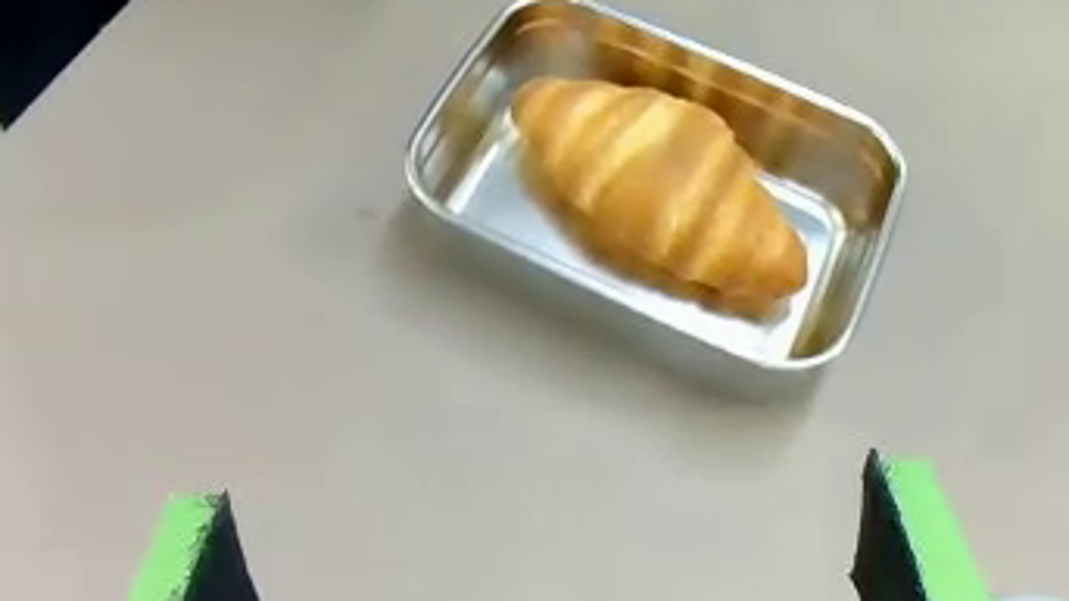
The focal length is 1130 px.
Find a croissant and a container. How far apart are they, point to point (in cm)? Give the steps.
Croissant: at (640, 169), depth ≈ 45.8 cm
Container: at (833, 169), depth ≈ 47.9 cm
Difference across the image ≈ 8.7 cm
Depth difference = 47.9 - 45.8 = 2.1 cm
Total distance = √(difference across the image² + depth difference²) = √(8.7² + 2.1²) = 8.9 cm
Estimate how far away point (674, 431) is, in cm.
43.6
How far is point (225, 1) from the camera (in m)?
0.541
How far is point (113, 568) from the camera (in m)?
0.388
